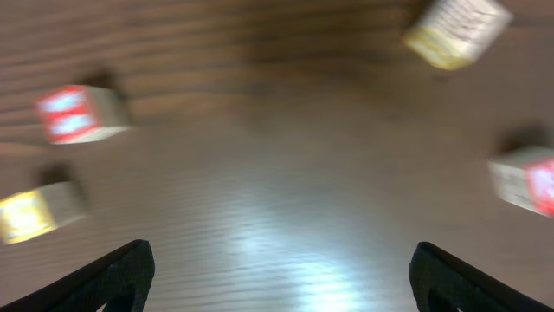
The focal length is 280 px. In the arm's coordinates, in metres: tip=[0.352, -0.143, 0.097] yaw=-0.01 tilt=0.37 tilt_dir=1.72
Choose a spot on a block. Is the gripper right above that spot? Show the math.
Block: at (81, 113)
Where the gripper would land: (287, 189)
Offset right in the image ≈ -0.129 m
Offset up in the image ≈ 0.052 m
Image right, in the arm's axes = (cos(yaw), sin(yaw)) = (cos(-0.01), sin(-0.01)) = (1.000, -0.010)
Image up, in the arm's axes = (-sin(yaw), cos(yaw)) = (0.010, 1.000)
Move = offset right × image right + offset up × image up = -0.129 × (1.000, -0.010) + 0.052 × (0.010, 1.000) = (-0.128, 0.053) m
Goal = tip + move = (0.352, -0.143) + (-0.128, 0.053) = (0.224, -0.090) m
Distance to move = √((-0.128)² + 0.053²) = 0.139 m
Lined up (within 0.02 m)? 0.139 ≥ 0.02, so no
